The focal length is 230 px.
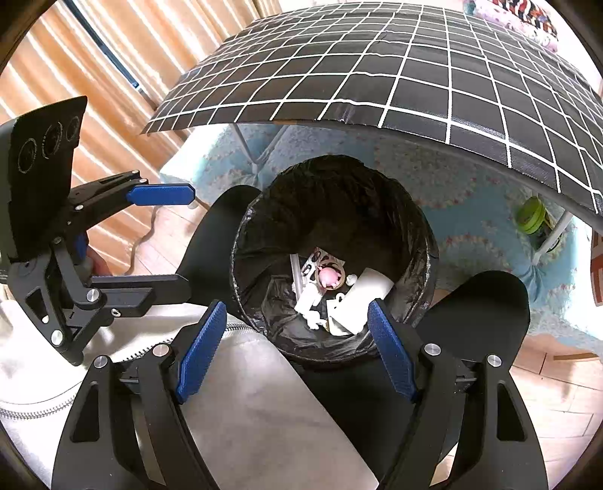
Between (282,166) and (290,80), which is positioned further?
(282,166)

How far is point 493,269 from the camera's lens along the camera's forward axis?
0.29 meters

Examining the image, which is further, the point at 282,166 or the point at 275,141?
the point at 275,141

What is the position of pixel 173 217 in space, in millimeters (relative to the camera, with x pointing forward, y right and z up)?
(1235, -766, 174)

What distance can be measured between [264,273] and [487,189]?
1.419 ft

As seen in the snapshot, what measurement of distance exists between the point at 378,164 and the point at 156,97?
1313 millimetres

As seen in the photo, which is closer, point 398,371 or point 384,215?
point 398,371

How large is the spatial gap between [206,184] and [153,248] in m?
0.90

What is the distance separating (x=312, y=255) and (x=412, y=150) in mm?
295

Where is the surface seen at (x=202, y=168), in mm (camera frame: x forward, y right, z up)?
(628, -297, 236)

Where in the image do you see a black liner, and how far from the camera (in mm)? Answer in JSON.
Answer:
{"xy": [421, 225], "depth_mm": 211}

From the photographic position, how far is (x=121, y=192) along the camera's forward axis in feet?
0.43

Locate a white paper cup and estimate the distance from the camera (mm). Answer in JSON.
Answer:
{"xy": [363, 297], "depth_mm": 339}

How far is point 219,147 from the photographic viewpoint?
619 mm

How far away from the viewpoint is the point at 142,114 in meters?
0.90

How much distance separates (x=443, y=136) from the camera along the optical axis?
11.9 cm

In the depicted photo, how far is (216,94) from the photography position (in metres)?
0.24

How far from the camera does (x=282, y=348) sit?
229mm

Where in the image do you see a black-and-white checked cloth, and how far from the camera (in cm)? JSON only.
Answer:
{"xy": [414, 68], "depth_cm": 15.1}

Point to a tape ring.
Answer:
(329, 277)

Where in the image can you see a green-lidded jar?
(531,218)

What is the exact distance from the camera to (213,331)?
0.10 m
